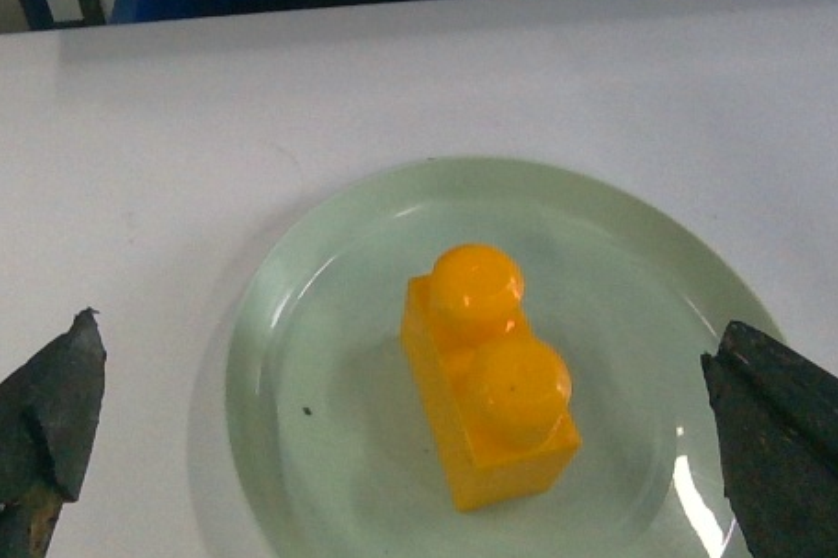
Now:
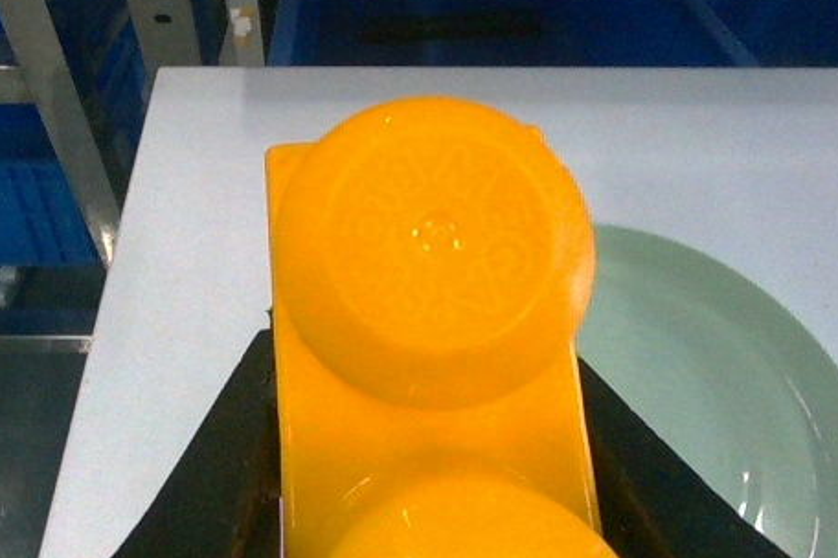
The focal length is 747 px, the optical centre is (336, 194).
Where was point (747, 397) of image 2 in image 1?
[639, 321]
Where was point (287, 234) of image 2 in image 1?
moved
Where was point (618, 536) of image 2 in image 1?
on the gripper
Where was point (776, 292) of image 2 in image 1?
[662, 206]
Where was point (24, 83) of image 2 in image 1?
out of view
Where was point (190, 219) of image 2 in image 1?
out of view
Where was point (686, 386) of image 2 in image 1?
[571, 317]
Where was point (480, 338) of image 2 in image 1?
moved
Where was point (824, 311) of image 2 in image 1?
[713, 220]
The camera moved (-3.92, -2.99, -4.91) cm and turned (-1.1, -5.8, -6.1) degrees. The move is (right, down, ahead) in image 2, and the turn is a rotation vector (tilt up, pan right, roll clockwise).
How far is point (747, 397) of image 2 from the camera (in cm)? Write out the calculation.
Same point in image 1: (639, 321)
Lens distortion: small
With the camera's turn undone = (639, 321) rotated by (1.1, 5.8, 6.1) degrees = (714, 349)
Disparity in y = 349 - 397 = -48 px
Pixels from centre = 349 - 194 = 155 px
Depth = (focal length × move down - pixels from centre × move ahead) / disparity = (747 × (-2.99) - 155 × (-4.91)) / (-48) = (-2233.53 - (-761.05)) / (-48) = -1472.48 / (-48) = 30.7 cm
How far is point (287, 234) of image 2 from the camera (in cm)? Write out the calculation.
Same point in image 1: it moved, so can't triangulate
Estimated depth ≈ 7.0 cm
